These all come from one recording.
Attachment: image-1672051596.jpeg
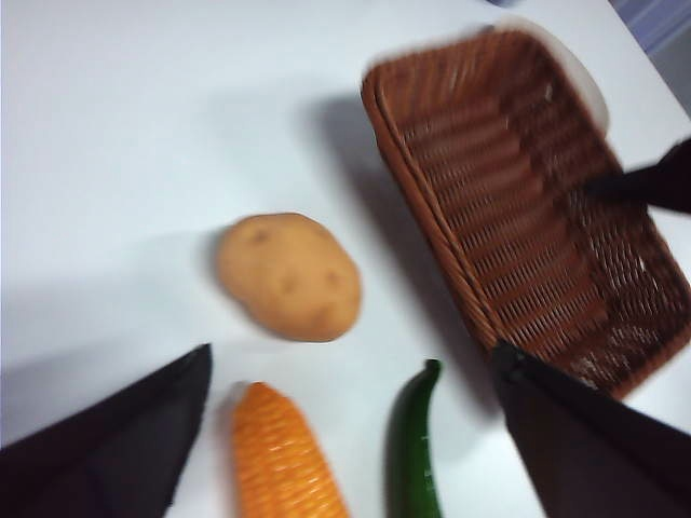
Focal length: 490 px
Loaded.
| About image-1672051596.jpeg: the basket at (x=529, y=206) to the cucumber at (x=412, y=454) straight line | 0.24 m |
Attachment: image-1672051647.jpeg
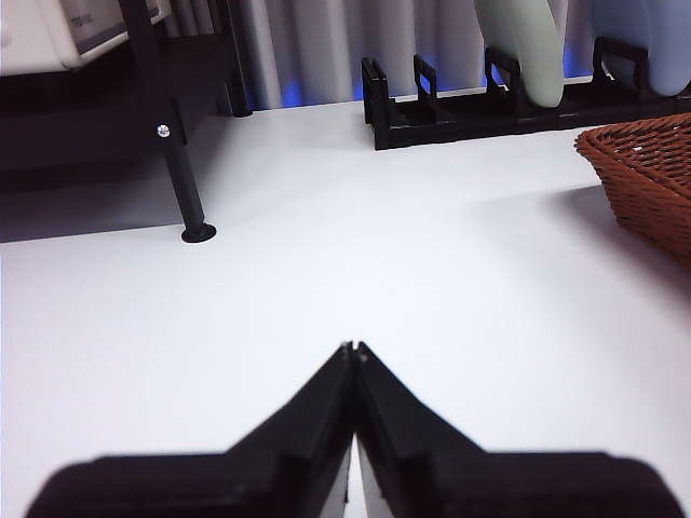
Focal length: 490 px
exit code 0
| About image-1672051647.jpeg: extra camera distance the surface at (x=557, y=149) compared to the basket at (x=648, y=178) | 0.22 m |
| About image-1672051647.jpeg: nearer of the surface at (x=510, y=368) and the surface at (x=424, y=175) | The surface at (x=510, y=368) |
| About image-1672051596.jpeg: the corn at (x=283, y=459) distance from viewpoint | 0.23 m |
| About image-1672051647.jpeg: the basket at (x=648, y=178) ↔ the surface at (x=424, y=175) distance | 0.22 m |
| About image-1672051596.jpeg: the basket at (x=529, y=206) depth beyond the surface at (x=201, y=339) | 0.13 m |
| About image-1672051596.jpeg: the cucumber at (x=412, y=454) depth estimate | 0.28 m |
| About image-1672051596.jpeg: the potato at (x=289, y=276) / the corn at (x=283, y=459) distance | 0.09 m |
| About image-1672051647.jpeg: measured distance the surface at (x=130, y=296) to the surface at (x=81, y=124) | 0.13 m |
